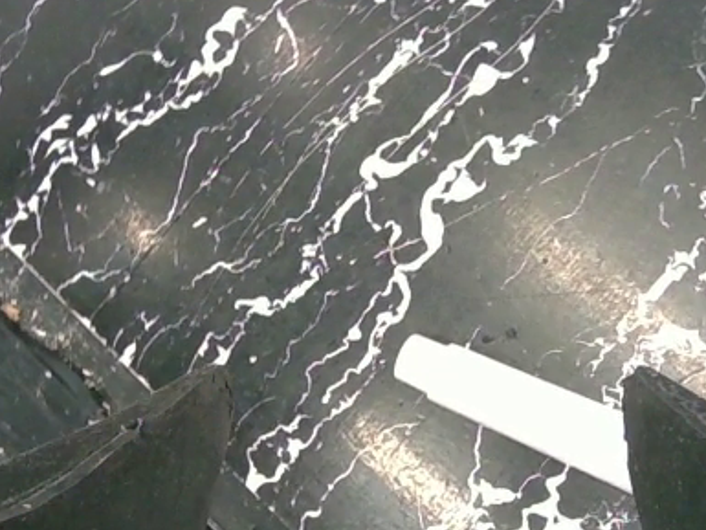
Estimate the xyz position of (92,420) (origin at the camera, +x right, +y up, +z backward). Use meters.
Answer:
(-0.150, -0.091, -0.433)

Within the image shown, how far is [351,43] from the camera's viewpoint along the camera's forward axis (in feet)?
1.377

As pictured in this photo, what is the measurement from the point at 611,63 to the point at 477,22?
7.8cm

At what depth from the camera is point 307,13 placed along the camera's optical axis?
0.430 metres

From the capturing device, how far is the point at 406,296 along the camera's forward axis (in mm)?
388

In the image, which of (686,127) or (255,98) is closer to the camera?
(686,127)

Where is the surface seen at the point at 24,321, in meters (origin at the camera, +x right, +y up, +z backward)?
(-0.198, -0.035, -0.458)

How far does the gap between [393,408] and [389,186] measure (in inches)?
4.76

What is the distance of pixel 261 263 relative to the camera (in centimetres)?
41.4

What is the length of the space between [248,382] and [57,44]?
25.0 centimetres

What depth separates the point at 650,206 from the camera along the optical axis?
0.359m

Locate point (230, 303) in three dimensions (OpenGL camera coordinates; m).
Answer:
(-0.068, -0.022, -0.416)

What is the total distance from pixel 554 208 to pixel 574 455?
12.9 cm

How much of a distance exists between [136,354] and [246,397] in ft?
0.238

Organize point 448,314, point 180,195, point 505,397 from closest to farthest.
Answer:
point 505,397 → point 448,314 → point 180,195

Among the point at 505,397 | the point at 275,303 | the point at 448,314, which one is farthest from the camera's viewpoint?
the point at 275,303

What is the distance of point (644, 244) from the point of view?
14.03 inches

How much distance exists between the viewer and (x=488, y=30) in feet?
1.304

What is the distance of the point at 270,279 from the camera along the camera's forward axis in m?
0.411

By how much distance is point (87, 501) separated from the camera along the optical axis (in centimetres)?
9.2

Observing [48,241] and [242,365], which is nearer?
[242,365]

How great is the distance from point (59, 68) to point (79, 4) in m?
0.043

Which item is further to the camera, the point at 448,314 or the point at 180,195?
the point at 180,195
